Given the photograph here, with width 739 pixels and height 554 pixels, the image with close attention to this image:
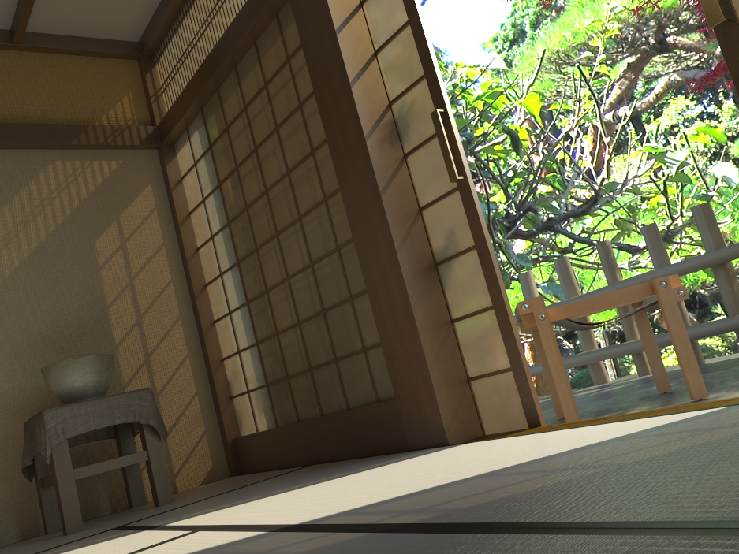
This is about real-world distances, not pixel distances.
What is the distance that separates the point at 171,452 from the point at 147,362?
57cm

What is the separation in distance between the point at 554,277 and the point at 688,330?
3.83 metres

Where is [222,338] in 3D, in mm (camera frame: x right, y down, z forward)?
(-938, 394, 4463)

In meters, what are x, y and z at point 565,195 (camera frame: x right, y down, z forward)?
(2.37, -1.00, 8.52)

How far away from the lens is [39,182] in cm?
423

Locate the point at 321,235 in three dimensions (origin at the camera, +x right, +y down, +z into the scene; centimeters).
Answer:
(-24, -21, 345)

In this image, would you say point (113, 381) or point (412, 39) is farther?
point (113, 381)

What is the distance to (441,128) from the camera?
9.14 ft

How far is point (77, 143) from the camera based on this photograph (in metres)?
4.36

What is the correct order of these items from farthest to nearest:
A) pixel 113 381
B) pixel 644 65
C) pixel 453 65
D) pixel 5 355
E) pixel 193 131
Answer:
pixel 453 65, pixel 644 65, pixel 193 131, pixel 113 381, pixel 5 355

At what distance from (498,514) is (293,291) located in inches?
101

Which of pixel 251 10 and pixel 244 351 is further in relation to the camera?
pixel 244 351

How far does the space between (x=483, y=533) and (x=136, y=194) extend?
3938 millimetres

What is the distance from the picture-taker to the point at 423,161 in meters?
2.97

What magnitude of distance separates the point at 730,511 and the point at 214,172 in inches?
149

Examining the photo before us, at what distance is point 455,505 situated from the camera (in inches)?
57.0

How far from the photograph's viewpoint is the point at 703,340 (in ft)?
25.5

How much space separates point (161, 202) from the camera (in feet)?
15.2

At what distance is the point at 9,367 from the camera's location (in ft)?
12.6

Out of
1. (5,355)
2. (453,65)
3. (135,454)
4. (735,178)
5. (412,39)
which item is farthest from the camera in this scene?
(453,65)

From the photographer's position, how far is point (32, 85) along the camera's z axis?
172 inches

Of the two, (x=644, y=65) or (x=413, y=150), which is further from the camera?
(x=644, y=65)

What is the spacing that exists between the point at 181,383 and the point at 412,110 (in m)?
2.38
